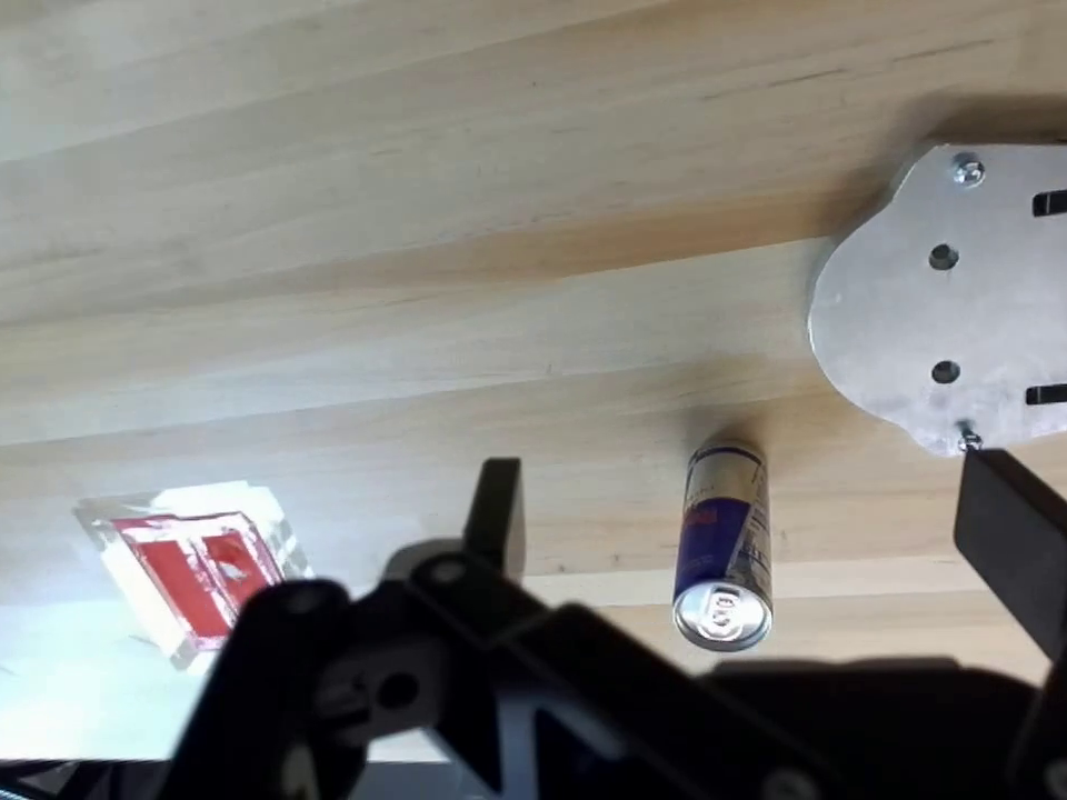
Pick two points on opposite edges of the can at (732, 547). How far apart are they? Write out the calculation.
True span: about 4.9 cm
Edges: (679, 547), (769, 547)
Span in the image = 769 - 679 = 90 px
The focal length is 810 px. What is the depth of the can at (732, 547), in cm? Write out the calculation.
Distance = focal length * true span / span in the image = 810 * 4.9 / 90 = 44.1 cm
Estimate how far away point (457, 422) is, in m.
0.557
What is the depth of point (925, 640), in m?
0.583
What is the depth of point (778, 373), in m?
0.497
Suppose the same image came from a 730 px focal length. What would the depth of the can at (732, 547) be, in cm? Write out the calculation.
Distance = focal length * true span / span in the image = 730 * 4.9 / 90 = 39.7 cm
